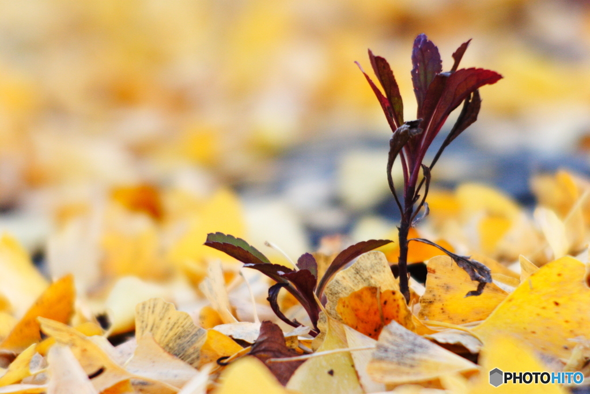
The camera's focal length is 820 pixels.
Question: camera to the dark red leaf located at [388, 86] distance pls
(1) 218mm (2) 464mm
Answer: 2

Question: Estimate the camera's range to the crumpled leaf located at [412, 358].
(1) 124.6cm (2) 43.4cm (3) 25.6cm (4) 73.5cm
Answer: 2

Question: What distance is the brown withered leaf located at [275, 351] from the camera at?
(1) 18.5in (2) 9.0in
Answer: 1

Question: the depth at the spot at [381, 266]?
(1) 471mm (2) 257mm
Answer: 1

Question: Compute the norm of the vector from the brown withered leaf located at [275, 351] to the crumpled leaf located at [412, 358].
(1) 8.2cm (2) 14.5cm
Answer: 1

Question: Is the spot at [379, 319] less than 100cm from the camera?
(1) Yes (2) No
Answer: 1

